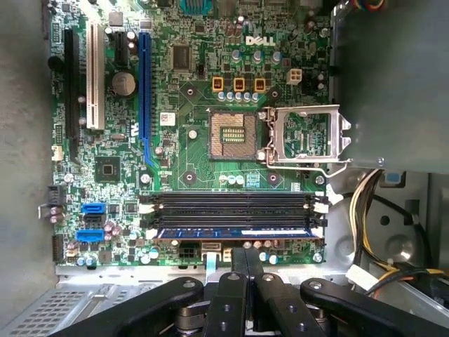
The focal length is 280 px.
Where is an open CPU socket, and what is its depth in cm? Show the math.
Location: (229, 133)
Endpoints: (232, 111), (232, 159)
Size in the image = 159 - 111 = 48 px
Actual size ≈ 4.3 cm
Distance from the camera = focal length * actual size / size in the image = 280 * 4.3 / 48 = 25.1 cm
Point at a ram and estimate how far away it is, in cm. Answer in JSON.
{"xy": [231, 232], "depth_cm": 23.5}
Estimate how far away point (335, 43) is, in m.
0.26
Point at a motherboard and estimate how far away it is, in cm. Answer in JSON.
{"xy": [182, 91], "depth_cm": 24.5}
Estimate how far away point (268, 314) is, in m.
0.09
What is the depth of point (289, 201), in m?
0.25
